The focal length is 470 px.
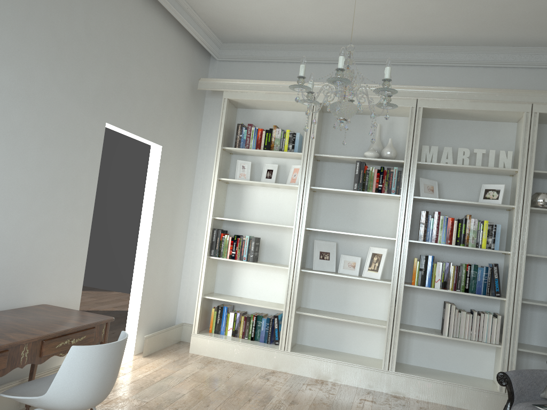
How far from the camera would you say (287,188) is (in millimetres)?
4952

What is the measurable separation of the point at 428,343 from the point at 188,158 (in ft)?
10.1

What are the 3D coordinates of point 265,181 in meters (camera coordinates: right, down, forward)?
(-0.09, -0.25, 4.99)

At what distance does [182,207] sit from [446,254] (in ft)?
9.02

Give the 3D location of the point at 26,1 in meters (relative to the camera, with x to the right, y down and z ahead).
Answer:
(-1.48, -1.22, 2.84)

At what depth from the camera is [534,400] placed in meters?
3.17

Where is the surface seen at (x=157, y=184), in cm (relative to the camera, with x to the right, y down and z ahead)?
(-112, -19, 455)

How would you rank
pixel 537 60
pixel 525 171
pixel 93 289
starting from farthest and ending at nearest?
pixel 93 289 → pixel 537 60 → pixel 525 171

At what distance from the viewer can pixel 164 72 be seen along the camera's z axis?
14.7 ft

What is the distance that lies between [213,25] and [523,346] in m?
4.24

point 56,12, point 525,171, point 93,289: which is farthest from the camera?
point 93,289

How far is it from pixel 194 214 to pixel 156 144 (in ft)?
3.57

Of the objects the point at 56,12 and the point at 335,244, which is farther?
the point at 335,244

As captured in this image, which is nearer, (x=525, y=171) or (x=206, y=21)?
(x=525, y=171)

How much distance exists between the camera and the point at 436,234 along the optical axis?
4.35 meters

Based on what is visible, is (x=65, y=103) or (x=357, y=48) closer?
(x=65, y=103)

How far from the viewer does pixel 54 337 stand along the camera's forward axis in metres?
2.48

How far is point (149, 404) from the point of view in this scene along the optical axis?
3.35 m

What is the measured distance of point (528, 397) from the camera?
10.4 feet

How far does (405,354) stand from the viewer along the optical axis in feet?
15.1

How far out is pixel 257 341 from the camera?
4752 mm

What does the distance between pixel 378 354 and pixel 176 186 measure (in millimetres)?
2653

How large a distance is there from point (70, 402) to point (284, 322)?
104 inches
